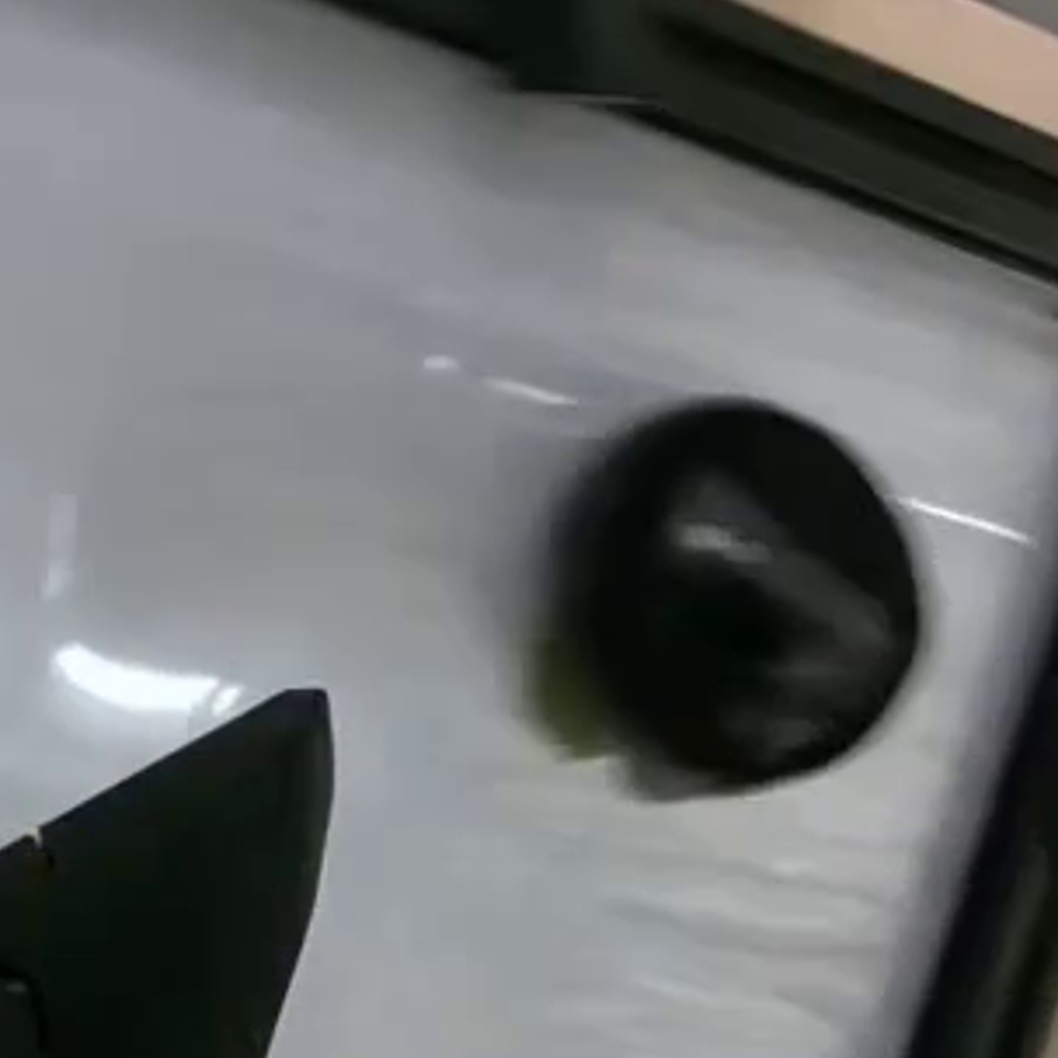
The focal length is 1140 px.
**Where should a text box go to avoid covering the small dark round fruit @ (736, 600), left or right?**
left

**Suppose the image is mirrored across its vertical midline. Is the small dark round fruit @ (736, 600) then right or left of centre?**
left

